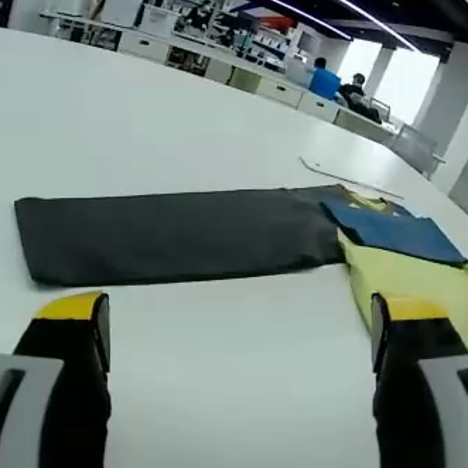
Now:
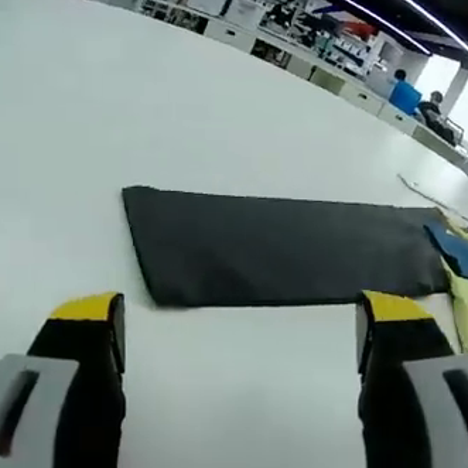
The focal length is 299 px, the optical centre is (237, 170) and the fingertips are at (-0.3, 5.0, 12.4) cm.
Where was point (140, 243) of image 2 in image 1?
[28, 248]
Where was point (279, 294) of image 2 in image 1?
[154, 274]
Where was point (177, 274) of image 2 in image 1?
[60, 269]
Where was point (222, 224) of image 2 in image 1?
[103, 222]
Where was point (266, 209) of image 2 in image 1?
[152, 205]
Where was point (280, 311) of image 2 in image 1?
[159, 288]
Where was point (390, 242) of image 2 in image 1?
[277, 221]
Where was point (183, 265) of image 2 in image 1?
[68, 260]
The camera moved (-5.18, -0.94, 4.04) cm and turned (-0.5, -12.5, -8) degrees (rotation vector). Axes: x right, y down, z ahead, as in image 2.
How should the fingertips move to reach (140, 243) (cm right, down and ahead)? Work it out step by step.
In image 1: (28, 248)
Lens distortion: too large to triangulate
Depth by eye: about 16.2 cm
Right of the camera: about -5.6 cm
Down from the camera: about 4.2 cm
Offset = (right, down, depth) - fingertips = (-5.6, 4.2, 16.2) - (-0.3, 5.0, 12.4) = (-5.3, -0.8, 3.8) cm
Between the fingers? no
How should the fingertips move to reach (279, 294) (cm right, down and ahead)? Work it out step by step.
In image 1: (154, 274)
Lens distortion: too large to triangulate
Depth by eye: about 17.0 cm
Right of the camera: about 2.6 cm
Down from the camera: about 7.6 cm
Offset = (right, down, depth) - fingertips = (2.6, 7.6, 17.0) - (-0.3, 5.0, 12.4) = (2.9, 2.6, 4.6) cm
Between the fingers? no
